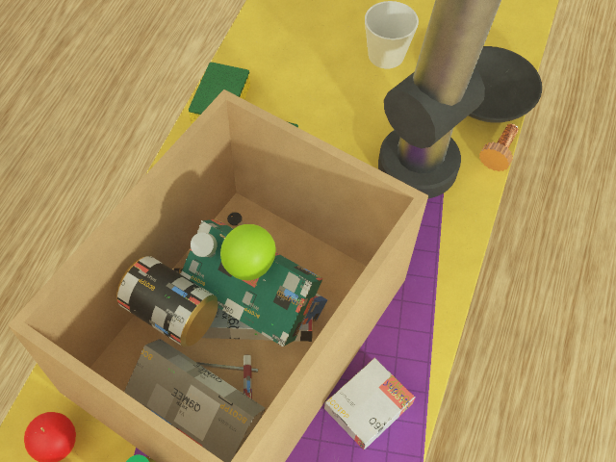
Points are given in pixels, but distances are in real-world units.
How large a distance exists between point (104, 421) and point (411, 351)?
0.414 meters

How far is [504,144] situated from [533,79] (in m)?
0.149

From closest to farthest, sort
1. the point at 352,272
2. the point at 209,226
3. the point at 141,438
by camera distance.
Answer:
the point at 141,438 → the point at 209,226 → the point at 352,272

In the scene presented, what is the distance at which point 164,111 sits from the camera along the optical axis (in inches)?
94.64

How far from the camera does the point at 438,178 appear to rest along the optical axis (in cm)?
116.0

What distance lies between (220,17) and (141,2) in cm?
28.7

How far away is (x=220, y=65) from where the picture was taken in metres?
1.266

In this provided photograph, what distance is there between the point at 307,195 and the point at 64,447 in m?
0.450

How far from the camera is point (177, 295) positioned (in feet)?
3.055

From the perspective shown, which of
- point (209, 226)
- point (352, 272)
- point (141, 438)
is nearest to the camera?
point (141, 438)

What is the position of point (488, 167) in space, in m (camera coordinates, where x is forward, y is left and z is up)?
(1.214, -0.280, 0.098)

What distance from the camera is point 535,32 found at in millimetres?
1365

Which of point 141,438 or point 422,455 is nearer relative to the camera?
point 141,438

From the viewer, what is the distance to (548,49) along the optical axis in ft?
8.401

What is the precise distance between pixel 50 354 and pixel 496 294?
1509 mm

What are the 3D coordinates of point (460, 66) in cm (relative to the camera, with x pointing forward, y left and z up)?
(96.0, -18.8, 20.2)

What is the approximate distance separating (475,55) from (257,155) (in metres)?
0.313

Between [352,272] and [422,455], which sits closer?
[422,455]

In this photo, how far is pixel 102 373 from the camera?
1.026 metres

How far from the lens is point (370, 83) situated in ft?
4.265

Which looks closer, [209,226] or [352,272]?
[209,226]

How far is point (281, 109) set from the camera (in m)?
1.269

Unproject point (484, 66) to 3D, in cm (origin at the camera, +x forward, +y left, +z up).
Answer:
(130.5, -29.5, 27.4)
